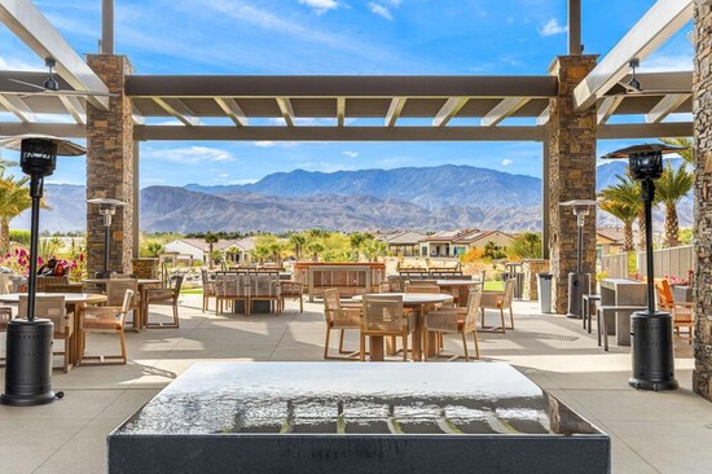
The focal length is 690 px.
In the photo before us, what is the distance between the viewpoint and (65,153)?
232 inches

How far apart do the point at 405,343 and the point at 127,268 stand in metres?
7.09

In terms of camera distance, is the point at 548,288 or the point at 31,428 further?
the point at 548,288

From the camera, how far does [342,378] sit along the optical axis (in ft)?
8.00

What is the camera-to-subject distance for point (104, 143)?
12.0m

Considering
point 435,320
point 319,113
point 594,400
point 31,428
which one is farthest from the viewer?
point 319,113

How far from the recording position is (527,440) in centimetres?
165

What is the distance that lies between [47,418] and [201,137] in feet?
35.3

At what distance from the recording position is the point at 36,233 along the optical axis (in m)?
5.54

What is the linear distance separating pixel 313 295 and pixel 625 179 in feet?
41.3

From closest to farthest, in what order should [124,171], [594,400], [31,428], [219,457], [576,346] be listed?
1. [219,457]
2. [31,428]
3. [594,400]
4. [576,346]
5. [124,171]

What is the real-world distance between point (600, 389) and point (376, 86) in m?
7.70

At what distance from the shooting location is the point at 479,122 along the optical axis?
1688cm

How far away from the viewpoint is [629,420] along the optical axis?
483cm

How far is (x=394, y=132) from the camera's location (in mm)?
14821

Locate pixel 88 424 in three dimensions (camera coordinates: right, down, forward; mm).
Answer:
(-1829, 1280, 4632)

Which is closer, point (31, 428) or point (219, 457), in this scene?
point (219, 457)

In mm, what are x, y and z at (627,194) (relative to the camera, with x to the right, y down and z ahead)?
(8614, -1332, 22099)

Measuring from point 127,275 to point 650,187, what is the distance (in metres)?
8.23

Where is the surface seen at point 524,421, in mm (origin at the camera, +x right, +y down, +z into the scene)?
(451, 493, 1836)

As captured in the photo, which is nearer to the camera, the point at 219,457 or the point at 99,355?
the point at 219,457

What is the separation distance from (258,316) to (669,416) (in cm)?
809

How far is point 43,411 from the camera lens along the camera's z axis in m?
4.99
